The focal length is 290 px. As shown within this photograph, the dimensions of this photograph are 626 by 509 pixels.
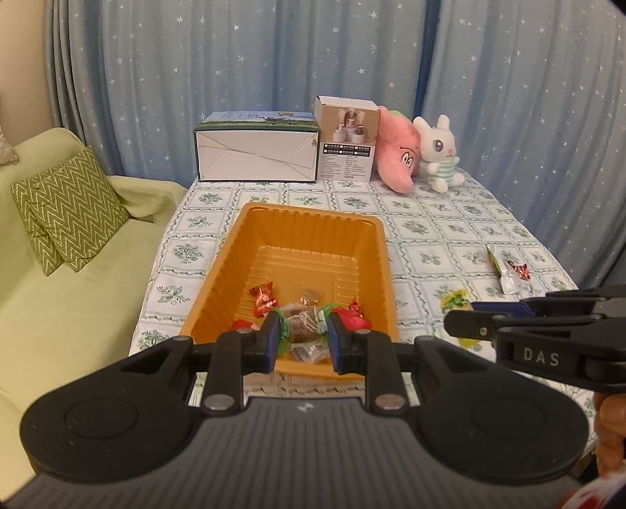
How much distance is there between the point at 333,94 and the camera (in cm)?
83.8

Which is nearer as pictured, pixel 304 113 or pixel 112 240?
pixel 304 113

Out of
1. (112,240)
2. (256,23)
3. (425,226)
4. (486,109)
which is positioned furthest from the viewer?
(112,240)

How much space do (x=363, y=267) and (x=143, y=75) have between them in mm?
1103

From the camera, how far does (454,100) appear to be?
71.5 centimetres

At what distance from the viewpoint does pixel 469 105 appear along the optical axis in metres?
0.715

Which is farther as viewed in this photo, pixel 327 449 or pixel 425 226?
pixel 425 226

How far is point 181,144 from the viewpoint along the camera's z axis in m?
1.036

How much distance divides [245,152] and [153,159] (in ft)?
2.421

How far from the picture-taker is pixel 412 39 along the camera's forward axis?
61.8 cm

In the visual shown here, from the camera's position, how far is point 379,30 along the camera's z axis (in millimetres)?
659

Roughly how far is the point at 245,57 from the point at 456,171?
0.761 meters

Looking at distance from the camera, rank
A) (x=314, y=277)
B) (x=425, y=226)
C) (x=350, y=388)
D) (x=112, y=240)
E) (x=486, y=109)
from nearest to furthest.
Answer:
1. (x=350, y=388)
2. (x=314, y=277)
3. (x=425, y=226)
4. (x=486, y=109)
5. (x=112, y=240)

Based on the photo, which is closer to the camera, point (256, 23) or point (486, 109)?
point (256, 23)

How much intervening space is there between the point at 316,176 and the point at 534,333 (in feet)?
1.941

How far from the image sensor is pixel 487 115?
769 mm

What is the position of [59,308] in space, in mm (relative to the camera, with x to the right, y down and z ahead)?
(-792, 195, 678)

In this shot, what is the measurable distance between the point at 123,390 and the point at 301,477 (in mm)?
49

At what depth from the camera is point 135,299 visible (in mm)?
771

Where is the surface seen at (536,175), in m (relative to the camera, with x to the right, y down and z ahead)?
(0.849, -0.266, 0.800)

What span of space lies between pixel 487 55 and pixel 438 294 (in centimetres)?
79.7

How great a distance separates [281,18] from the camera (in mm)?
719

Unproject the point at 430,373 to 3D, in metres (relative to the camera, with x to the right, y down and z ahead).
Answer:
(0.037, 0.037, 0.075)
